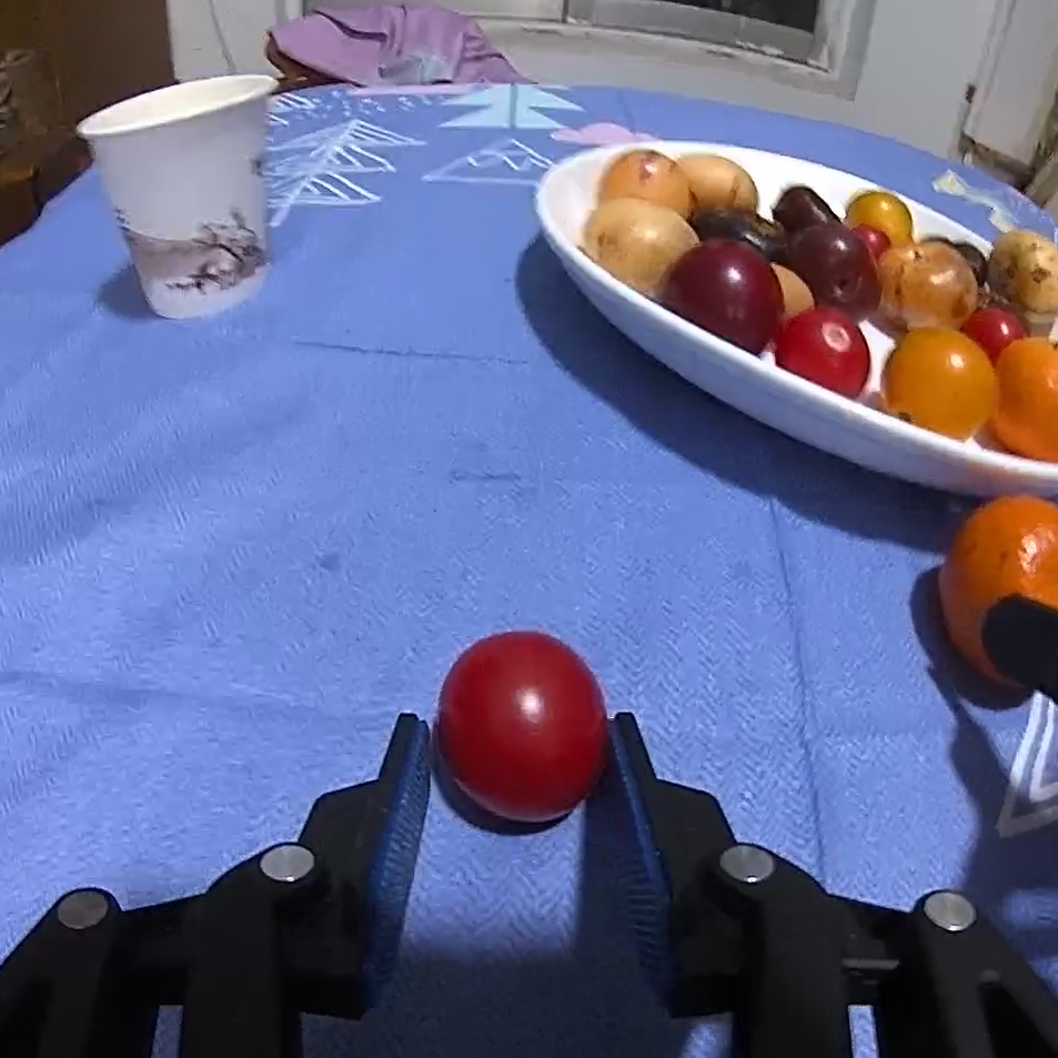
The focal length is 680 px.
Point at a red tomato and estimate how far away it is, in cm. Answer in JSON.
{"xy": [523, 711], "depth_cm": 10.5}
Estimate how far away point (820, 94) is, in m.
1.052
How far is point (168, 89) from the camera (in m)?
0.196
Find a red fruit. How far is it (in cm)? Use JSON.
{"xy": [826, 350], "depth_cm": 16.8}
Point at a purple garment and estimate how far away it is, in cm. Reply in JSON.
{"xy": [394, 44], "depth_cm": 80.2}
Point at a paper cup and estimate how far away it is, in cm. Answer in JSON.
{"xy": [178, 154], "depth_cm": 17.3}
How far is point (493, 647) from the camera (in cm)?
11.4
